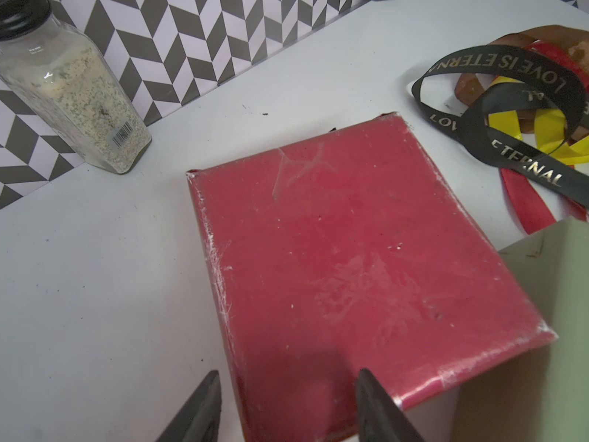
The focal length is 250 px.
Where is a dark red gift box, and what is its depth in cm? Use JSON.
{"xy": [358, 273], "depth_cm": 11.5}
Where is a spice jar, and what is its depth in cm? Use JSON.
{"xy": [49, 63], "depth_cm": 16.3}
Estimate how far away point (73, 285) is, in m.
0.20
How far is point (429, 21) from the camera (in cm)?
31.7
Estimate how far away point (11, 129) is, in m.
0.21
